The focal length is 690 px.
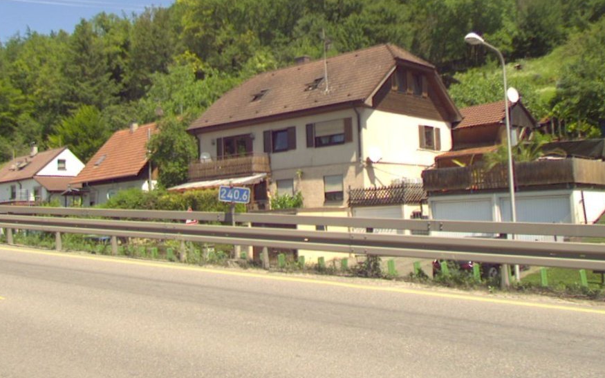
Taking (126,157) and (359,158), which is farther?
(126,157)

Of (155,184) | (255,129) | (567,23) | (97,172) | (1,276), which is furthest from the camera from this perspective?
(567,23)

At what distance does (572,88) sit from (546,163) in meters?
14.6

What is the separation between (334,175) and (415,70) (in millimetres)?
7409

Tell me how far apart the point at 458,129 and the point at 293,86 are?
31.5ft

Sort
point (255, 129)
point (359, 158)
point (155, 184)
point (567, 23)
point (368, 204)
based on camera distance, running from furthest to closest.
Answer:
point (567, 23) → point (155, 184) → point (255, 129) → point (359, 158) → point (368, 204)

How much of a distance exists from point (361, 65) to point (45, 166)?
36.7 m

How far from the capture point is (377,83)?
34.7 meters

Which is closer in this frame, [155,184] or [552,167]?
[552,167]

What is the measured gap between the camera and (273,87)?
41.7 metres

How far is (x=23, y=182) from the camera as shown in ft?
201

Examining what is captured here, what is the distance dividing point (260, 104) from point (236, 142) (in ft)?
8.52

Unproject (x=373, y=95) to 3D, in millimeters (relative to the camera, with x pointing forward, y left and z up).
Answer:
(34192, -3372, 4484)

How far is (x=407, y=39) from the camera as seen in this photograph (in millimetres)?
70548

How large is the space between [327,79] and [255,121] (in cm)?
462

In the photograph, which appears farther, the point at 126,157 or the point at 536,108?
the point at 126,157

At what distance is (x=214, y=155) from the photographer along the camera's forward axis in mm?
40674

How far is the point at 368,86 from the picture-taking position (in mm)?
34851

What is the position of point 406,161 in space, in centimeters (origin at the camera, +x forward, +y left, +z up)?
(3713, -541, 145)

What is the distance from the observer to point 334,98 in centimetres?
3556

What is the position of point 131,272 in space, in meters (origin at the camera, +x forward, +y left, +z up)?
(11.08, 2.81, -1.33)

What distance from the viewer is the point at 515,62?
238 feet

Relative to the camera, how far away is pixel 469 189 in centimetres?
2927
